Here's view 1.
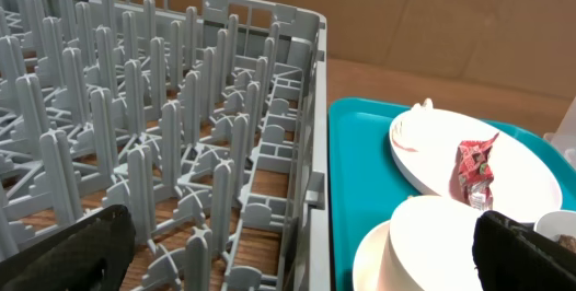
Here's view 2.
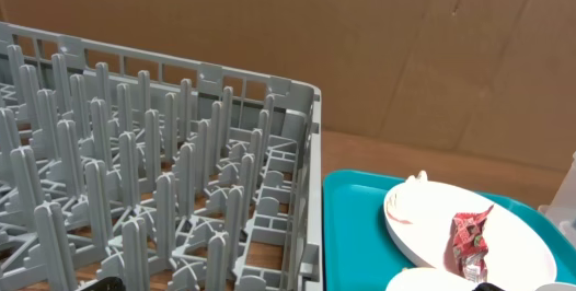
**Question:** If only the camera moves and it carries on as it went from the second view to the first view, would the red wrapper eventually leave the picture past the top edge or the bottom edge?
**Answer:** the top edge

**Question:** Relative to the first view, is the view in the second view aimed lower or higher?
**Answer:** higher

